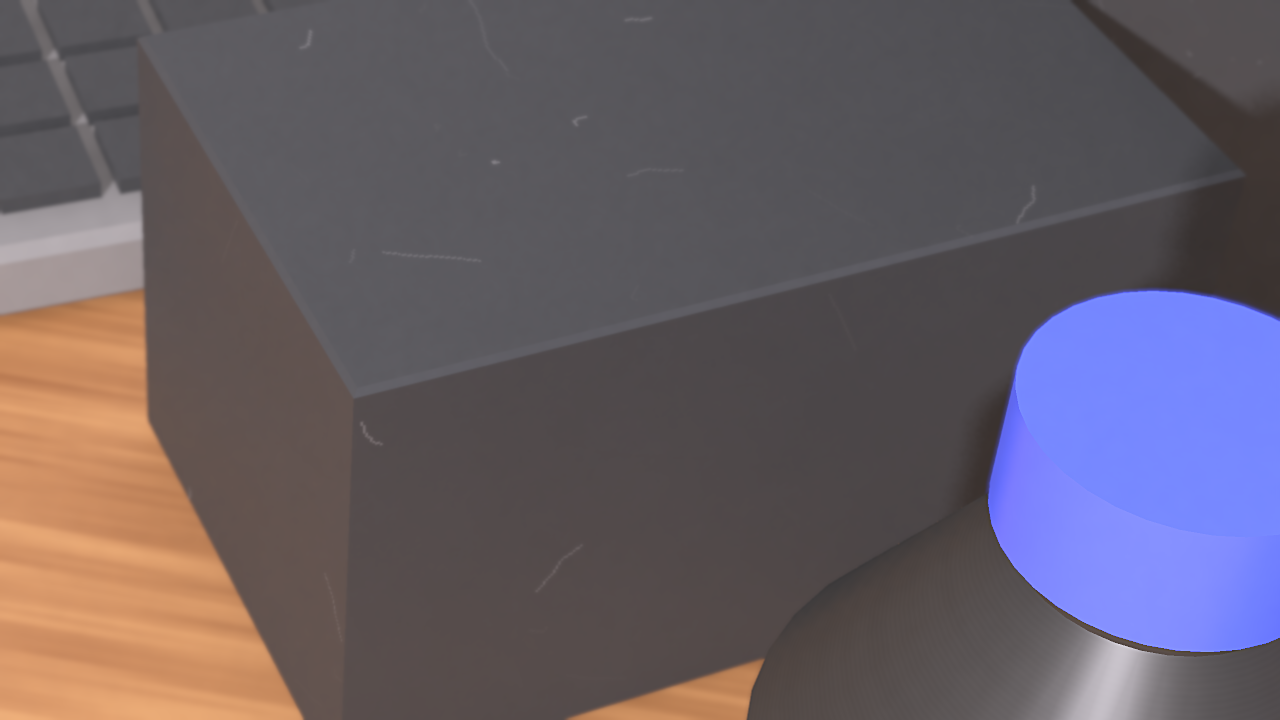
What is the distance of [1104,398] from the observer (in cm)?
23.3

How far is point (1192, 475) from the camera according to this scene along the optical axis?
0.744ft

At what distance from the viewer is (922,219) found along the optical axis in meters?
0.37

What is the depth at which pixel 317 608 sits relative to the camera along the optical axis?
374 mm

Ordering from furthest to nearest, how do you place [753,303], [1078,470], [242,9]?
[242,9], [753,303], [1078,470]

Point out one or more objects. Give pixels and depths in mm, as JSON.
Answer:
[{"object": "box", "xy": [617, 312], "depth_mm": 354}]

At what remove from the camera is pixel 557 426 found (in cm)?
35.8

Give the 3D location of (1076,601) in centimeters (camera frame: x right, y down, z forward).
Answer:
(3.5, 2.0, 23.1)

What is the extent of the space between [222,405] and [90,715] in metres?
0.05

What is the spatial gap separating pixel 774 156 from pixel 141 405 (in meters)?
0.12

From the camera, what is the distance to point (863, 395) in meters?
0.38

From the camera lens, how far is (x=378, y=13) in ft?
1.31

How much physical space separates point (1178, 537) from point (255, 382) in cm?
18.0

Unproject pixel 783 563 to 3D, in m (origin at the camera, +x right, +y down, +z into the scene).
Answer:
(0.020, 0.028, 0.398)

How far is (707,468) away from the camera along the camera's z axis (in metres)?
0.38

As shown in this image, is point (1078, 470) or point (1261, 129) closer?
point (1078, 470)

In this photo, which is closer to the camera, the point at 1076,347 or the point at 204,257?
the point at 1076,347

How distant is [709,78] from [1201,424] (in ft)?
0.56
